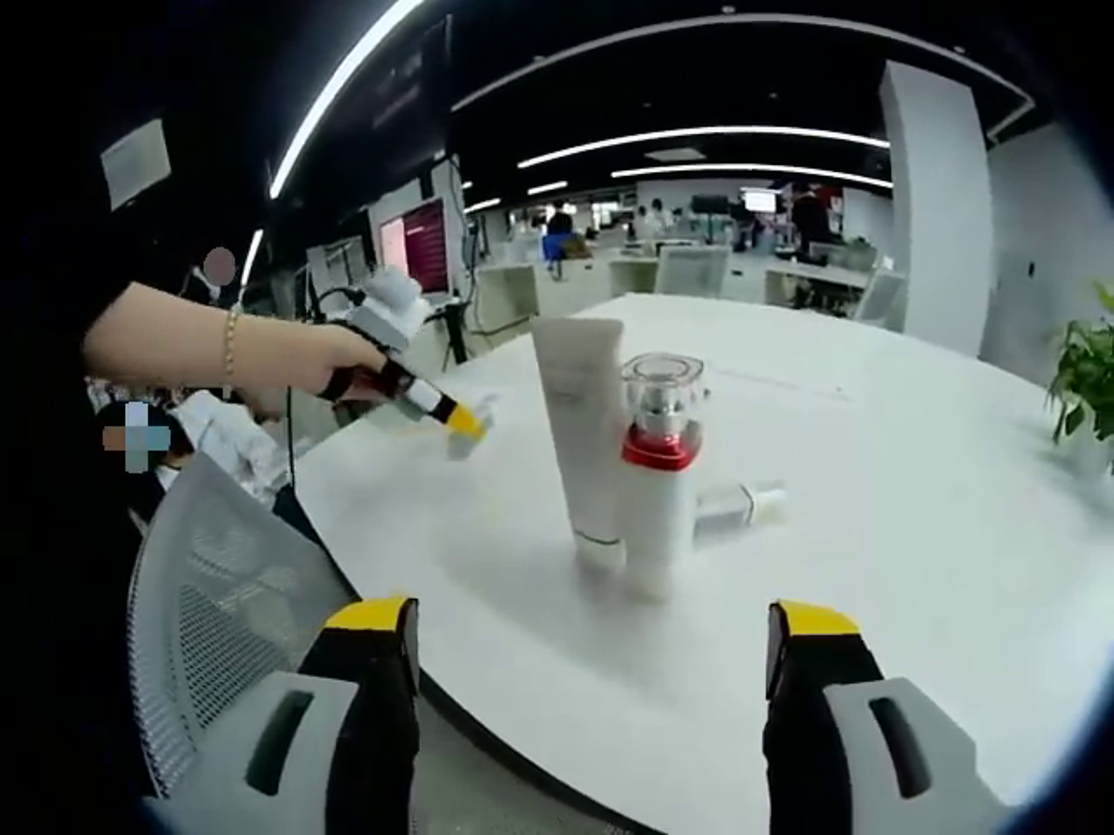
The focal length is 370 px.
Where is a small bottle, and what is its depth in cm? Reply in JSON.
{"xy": [655, 500], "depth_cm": 19.3}
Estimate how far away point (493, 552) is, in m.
0.302
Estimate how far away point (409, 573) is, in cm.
28.5
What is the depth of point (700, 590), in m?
0.245
